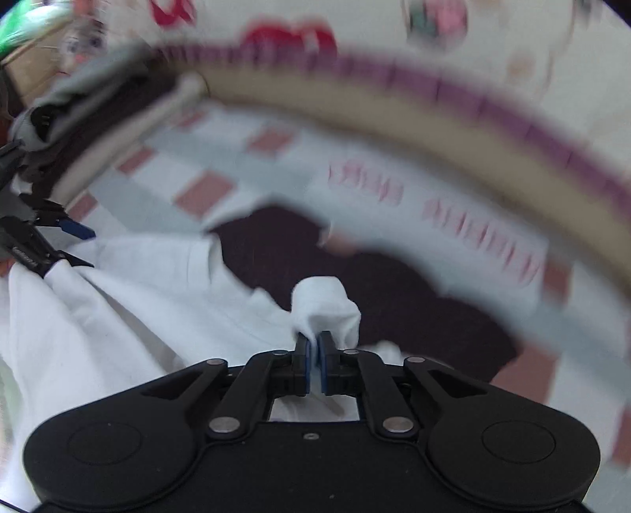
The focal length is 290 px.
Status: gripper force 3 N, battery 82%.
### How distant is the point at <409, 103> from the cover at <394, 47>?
around 3.1 inches

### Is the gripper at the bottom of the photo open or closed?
Nearly closed, pinching white cloth

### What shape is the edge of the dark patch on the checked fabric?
The dark patch has a wavy edge with rounded, cloud-like bumps.

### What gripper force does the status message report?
The status message reports a gripper force of 3 N.

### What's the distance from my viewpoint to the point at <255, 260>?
around 10.8 inches

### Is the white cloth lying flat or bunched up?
Bunched up and wrinkled

